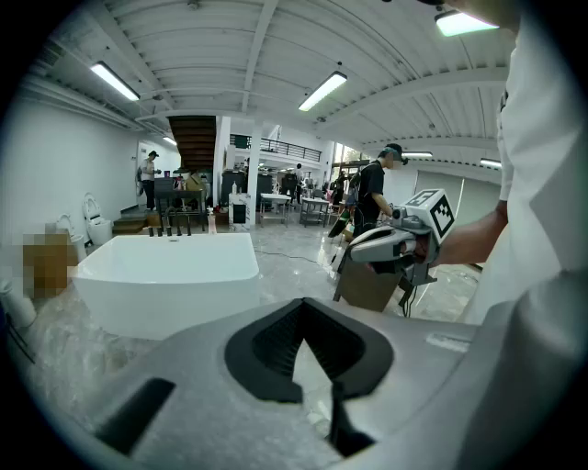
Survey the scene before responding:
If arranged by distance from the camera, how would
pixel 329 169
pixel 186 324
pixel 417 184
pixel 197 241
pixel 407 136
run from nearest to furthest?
1. pixel 186 324
2. pixel 197 241
3. pixel 407 136
4. pixel 417 184
5. pixel 329 169

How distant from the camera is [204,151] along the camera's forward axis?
142.16 inches

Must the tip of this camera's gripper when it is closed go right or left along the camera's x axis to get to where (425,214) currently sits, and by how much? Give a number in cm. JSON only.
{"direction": "right", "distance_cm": 18.1}

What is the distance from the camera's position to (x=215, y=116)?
8.403 feet

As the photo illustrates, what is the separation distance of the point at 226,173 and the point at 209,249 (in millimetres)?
2805

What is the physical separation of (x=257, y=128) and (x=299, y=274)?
3399mm

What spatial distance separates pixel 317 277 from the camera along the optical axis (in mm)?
1797

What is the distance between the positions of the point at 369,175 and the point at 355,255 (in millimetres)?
1389

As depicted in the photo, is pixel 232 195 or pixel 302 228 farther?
pixel 302 228

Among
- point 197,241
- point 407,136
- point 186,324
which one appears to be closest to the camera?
point 186,324

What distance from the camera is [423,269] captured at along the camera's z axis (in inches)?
7.29

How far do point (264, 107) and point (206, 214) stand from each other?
9.558ft

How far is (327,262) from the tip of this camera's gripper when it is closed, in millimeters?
2185

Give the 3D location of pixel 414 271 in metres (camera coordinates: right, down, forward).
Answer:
(0.200, 0.066, 0.192)

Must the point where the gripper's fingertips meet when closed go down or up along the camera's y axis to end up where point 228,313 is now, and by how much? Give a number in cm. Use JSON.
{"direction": "down", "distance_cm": 47.2}

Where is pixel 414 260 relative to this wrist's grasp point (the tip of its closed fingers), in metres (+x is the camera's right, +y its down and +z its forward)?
(0.193, -0.006, 0.086)

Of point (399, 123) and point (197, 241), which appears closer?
point (197, 241)

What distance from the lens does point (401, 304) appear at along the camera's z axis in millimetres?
1414

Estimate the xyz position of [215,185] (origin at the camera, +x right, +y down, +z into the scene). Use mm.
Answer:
(-2069, -1181, 3096)

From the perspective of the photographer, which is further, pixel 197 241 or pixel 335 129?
pixel 335 129

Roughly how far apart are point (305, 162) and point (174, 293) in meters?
6.581

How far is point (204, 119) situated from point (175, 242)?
3.718 metres

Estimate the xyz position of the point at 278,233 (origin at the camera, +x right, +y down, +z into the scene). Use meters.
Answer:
(-0.440, 0.020, 3.193)

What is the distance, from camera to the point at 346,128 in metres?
3.177

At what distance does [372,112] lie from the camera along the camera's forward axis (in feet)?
7.047

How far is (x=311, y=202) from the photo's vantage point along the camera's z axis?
3.714m

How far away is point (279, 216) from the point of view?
413.9 cm
